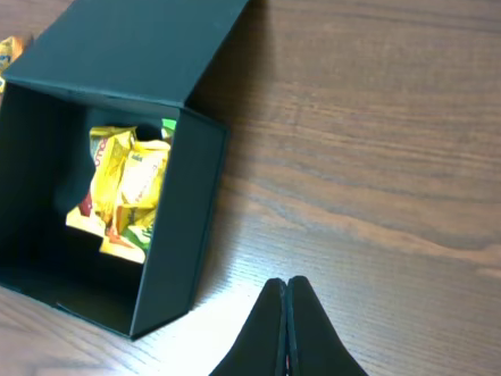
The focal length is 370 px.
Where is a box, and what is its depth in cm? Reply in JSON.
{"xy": [109, 69], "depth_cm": 31.8}
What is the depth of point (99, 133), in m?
0.372
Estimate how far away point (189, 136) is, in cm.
29.6
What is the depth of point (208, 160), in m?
0.331
